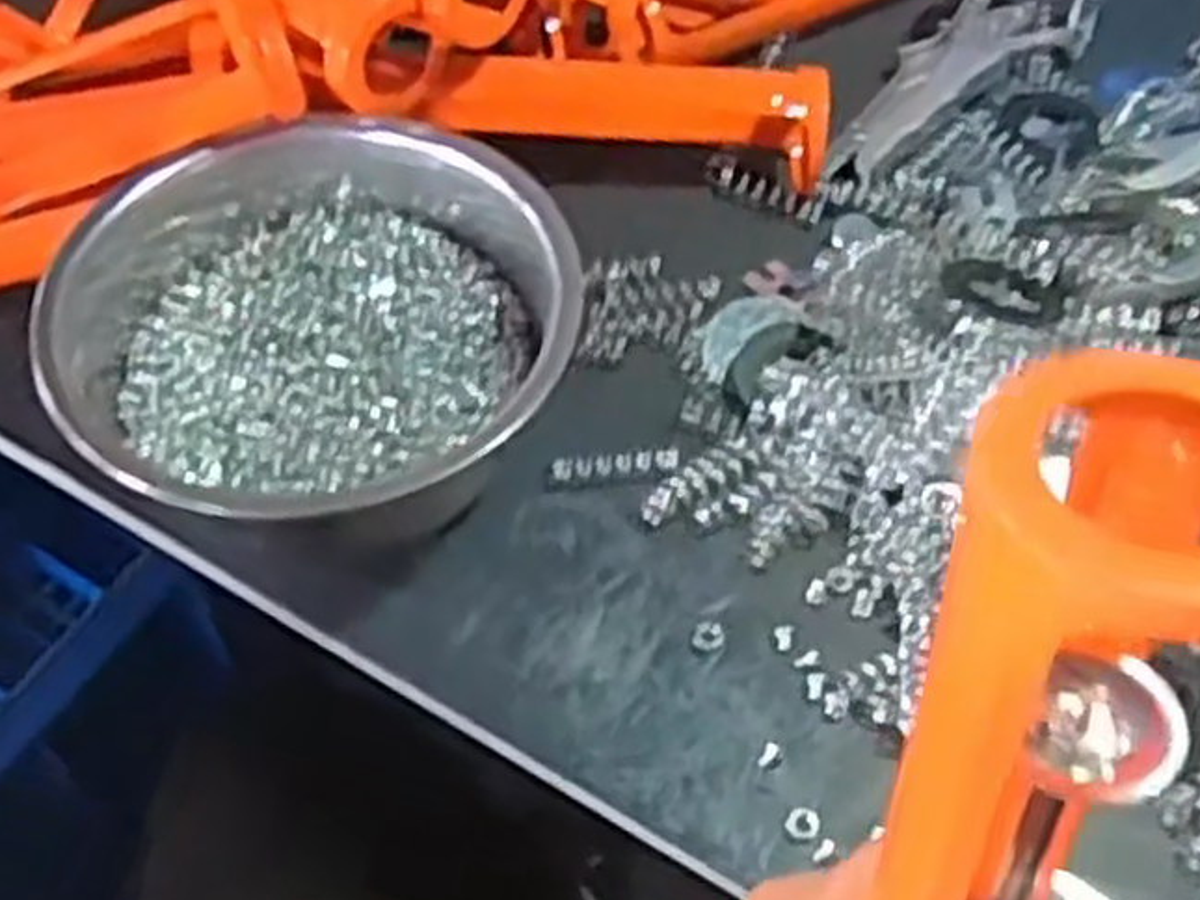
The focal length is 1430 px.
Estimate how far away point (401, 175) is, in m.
0.492
